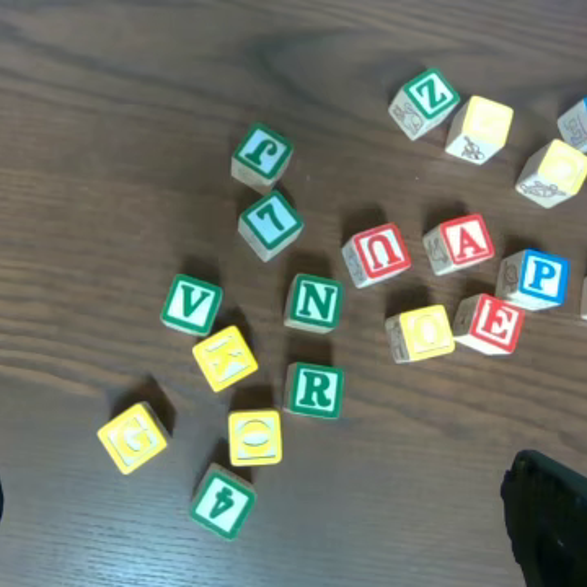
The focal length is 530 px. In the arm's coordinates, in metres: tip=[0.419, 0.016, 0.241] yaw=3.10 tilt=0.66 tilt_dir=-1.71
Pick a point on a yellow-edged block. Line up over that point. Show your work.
Yellow-edged block: at (253, 423)
Spot straight below the gripper: (215, 424)
Gap right in the image: about 0.021 m
Gap up in the image: about 0.002 m
Image right, in the arm's axes = (cos(yaw), sin(yaw)) = (cos(3.10), sin(3.10)) = (-0.999, 0.042)
Image up, in the arm's axes = (-sin(yaw), cos(yaw)) = (-0.042, -0.999)
Move = gap right * image right + gap up * image up = 0.021 * (-0.999, 0.042) + 0.002 * (-0.042, -0.999) = (-0.021, -0.001) m
New position = tip + move = (0.419, 0.016) + (-0.021, -0.001) = (0.398, 0.015) m
Distance to move = sqrt((-0.021)^2 + (-0.001)^2) = 0.021 m
Lined up already (within 0.02 m)? 0.021 >= 0.02, so no
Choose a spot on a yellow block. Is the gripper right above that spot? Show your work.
Yellow block: at (224, 357)
Spot straight below the gripper: (215, 424)
Gap right in the image: about 0.003 m
Gap up in the image: about 0.039 m
Image right, in the arm's axes = (cos(yaw), sin(yaw)) = (cos(3.10), sin(3.10)) = (-0.999, 0.042)
Image up, in the arm's axes = (-sin(yaw), cos(yaw)) = (-0.042, -0.999)
Move = gap right * image right + gap up * image up = 0.003 * (-0.999, 0.042) + 0.039 * (-0.042, -0.999) = (-0.005, -0.039) m
New position = tip + move = (0.419, 0.016) + (-0.005, -0.039) = (0.414, -0.023) m
Distance to move = sqrt((-0.005)^2 + (-0.039)^2) = 0.039 m
Lined up (within 0.02 m)? 0.039 >= 0.02, so no
